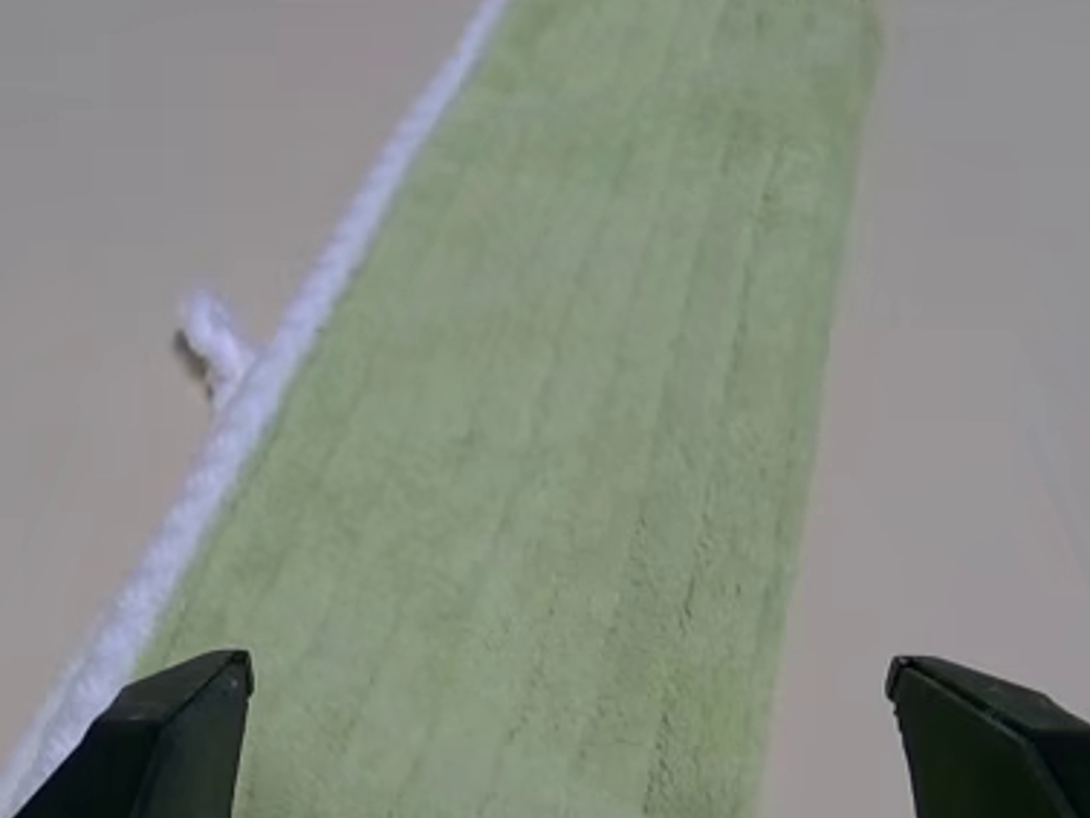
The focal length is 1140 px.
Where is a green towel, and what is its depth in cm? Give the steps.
Pixel: (498, 562)
Endpoints: (222, 517), (781, 610)
Span in pixels = sqrt((781 - 222)**2 + (610 - 517)**2) = 567 px
Real span ~ 11.7 cm
Depth = focal length * real span / span in pixels = 1140 * 11.7 / 567 = 23.5 cm
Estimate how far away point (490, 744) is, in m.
0.204
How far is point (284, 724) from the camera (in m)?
0.211
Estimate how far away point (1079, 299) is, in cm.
27.0
